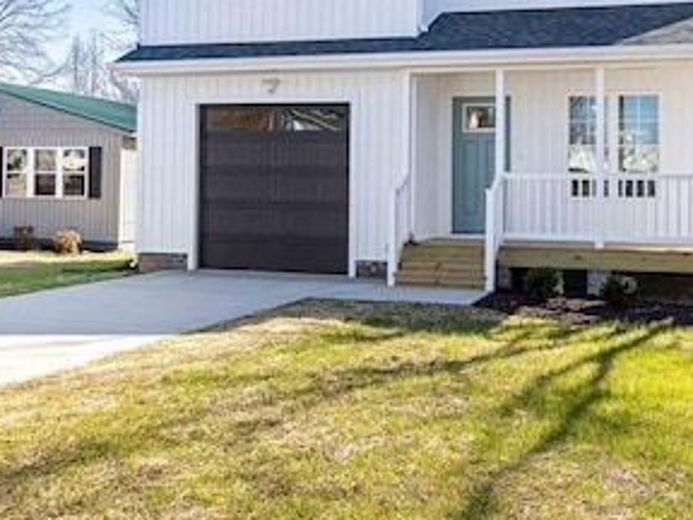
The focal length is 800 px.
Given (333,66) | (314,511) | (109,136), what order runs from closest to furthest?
1. (314,511)
2. (333,66)
3. (109,136)

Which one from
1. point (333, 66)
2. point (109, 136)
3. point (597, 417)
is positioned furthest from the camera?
point (109, 136)

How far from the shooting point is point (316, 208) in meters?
12.6

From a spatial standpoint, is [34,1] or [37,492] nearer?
[37,492]

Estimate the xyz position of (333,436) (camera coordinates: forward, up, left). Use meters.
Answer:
(5.14, -1.07, 0.06)

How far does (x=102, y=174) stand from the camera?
20.8 meters

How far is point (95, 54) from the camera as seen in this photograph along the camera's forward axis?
46185mm

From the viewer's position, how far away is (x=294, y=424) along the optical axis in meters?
5.38

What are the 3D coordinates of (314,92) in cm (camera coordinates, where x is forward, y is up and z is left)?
(1227, 259, 48)

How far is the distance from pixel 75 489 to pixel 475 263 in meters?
7.62

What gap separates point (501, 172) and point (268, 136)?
3887 mm

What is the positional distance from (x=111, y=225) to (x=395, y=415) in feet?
54.1

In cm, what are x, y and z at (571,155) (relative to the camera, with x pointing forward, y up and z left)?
(1189, 160, -347)

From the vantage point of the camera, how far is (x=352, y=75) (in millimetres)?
12050

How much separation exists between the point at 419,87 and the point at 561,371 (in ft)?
20.6

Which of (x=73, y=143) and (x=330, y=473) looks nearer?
(x=330, y=473)

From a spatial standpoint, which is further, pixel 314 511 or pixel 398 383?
pixel 398 383

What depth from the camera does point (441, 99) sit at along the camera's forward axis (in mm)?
12422

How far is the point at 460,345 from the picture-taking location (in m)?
7.73

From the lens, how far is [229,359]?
282 inches

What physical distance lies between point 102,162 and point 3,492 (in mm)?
17353

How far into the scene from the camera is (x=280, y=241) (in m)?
12.8

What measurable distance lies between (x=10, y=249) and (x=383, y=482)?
18792mm
